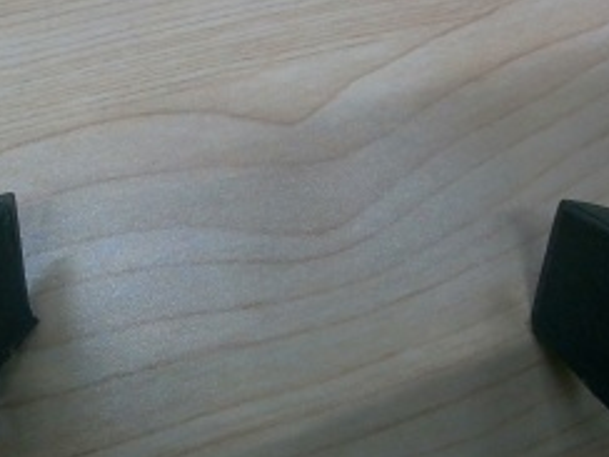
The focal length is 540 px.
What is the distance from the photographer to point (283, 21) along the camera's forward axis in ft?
0.419

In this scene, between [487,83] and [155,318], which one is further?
[487,83]

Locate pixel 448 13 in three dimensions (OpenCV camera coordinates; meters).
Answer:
(0.034, -0.052, 0.134)

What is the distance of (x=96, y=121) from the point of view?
0.112 meters

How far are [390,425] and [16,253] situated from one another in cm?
6.9

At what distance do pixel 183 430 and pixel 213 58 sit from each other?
7.9cm

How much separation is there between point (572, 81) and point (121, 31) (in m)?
0.104

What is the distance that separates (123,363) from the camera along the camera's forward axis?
0.095 meters

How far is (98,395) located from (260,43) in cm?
8.3

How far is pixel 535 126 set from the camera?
0.124 m

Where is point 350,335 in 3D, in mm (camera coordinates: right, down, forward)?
(8, 20, 102)

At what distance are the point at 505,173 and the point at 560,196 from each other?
11 mm

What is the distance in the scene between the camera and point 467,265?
0.362ft

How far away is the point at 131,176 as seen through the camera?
10.8 centimetres

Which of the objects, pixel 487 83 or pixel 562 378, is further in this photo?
pixel 487 83

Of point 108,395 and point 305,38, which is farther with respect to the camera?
point 305,38

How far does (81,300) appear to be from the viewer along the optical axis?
9.8 centimetres

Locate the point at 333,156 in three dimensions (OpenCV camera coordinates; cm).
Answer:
(0.6, -1.5, 11.6)

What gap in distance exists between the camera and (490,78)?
127mm

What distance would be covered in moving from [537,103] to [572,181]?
1.9 cm

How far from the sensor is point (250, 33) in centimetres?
12.5
